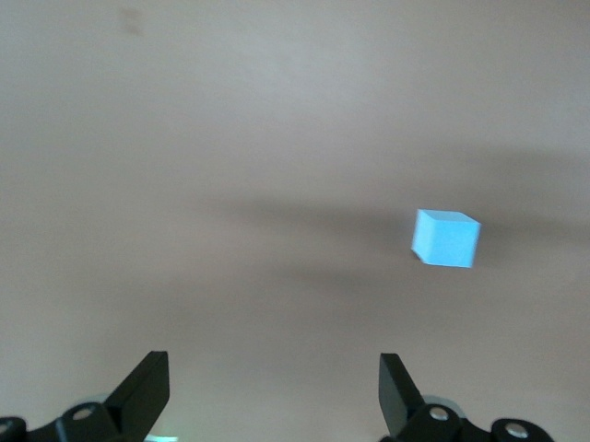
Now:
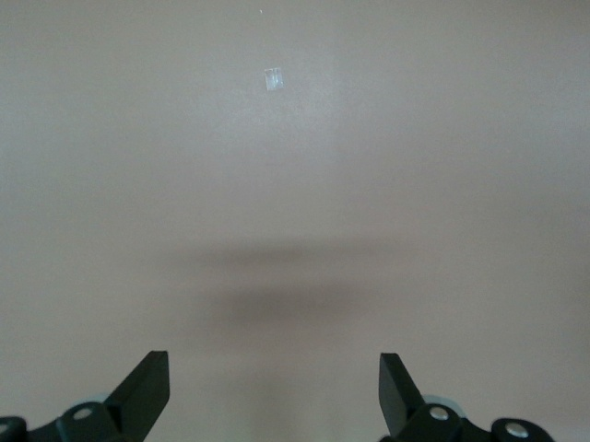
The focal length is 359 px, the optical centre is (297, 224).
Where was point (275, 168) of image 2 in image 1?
[120, 129]
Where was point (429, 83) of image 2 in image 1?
[301, 59]
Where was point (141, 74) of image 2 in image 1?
out of view
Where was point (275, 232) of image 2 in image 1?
[117, 200]
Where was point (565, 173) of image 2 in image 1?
[444, 188]
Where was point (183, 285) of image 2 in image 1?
[16, 241]
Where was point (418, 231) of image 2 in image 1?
[274, 225]
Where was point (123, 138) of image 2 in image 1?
out of view
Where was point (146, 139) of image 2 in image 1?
out of view
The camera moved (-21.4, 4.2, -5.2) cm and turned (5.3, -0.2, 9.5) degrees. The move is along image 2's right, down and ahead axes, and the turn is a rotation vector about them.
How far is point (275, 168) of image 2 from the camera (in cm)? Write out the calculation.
In image 1: (120, 129)
Lens distortion: small
With the camera's turn undone = (120, 129) rotated by (-5.3, 0.2, -9.5) degrees = (114, 193)
Disparity in x = 114 − 275 = -161 px
Pixels from centre = 114 − 297 = -183 px
Depth = (focal length × move right − pixels from centre × move ahead) / disparity = (359 × (-21.4) − (-183) × (-5.2)) / (-161) = (-7682.6 − 951.6) / (-161) = -8634.2 / (-161) = 53.6 cm
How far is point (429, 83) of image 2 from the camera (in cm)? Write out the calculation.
In image 1: (301, 59)
Lens distortion: small
With the camera's turn undone = (301, 59) rotated by (-5.3, 0.2, -9.5) degrees = (278, 99)
Disparity in x = 278 − 429 = -151 px
Pixels from centre = 278 − 297 = -19 px
Depth = (focal length × move right − pixels from centre × move ahead) / disparity = (359 × (-21.4) − (-19) × (-5.2)) / (-151) = (-7682.6 − 98.8) / (-151) = -7781.4 / (-151) = 51.5 cm
